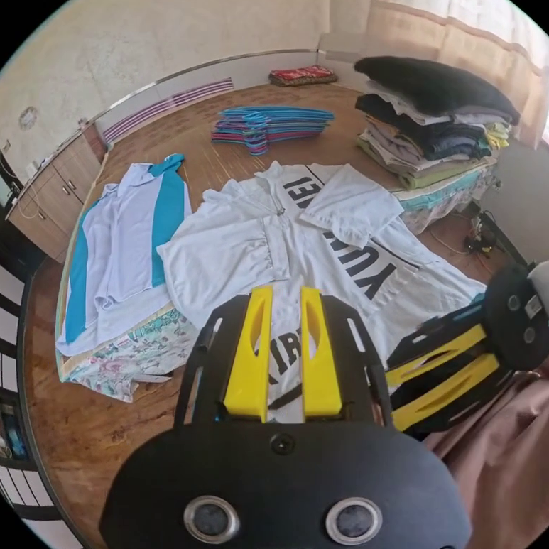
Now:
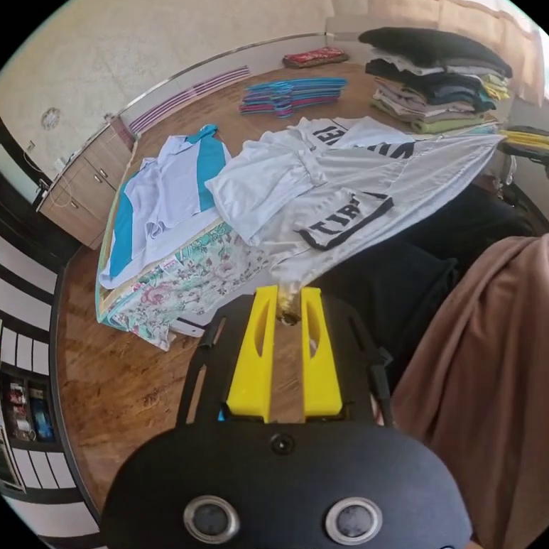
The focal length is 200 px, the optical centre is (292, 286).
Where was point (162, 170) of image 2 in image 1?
[121, 208]
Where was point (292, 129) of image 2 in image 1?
[261, 177]
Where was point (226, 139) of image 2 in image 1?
[190, 178]
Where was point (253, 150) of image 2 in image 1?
[213, 205]
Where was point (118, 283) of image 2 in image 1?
[75, 353]
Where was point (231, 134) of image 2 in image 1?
[196, 169]
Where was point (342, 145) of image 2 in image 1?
[315, 214]
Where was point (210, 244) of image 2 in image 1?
[164, 326]
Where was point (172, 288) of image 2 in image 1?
[129, 360]
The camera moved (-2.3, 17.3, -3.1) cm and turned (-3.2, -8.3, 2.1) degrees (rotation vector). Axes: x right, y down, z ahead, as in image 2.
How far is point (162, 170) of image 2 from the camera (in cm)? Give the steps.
Same point in image 1: (121, 208)
Lens distortion: too large to triangulate
Depth by eye ≈ 61.2 cm
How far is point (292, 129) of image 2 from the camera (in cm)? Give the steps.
Same point in image 1: (261, 177)
Lens distortion: too large to triangulate
Depth by eye ≈ 51.3 cm
